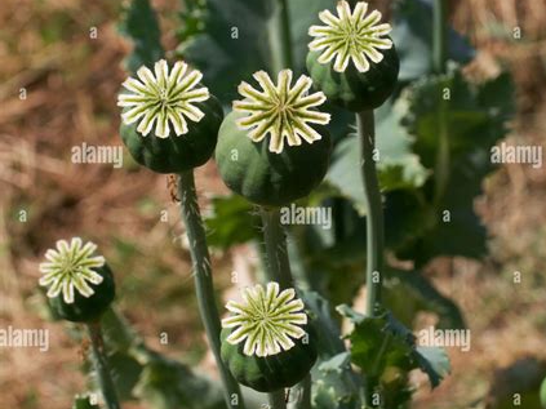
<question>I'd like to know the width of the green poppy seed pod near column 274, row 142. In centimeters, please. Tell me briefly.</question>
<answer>Around 4.1 centimeters across.</answer>
